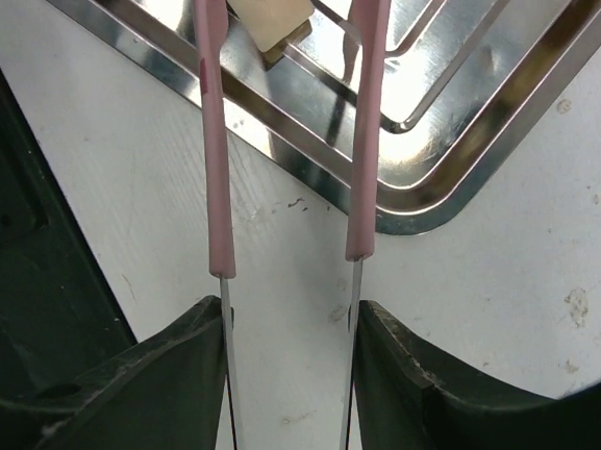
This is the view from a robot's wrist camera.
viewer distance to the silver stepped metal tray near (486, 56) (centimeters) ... 20
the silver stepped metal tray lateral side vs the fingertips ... right
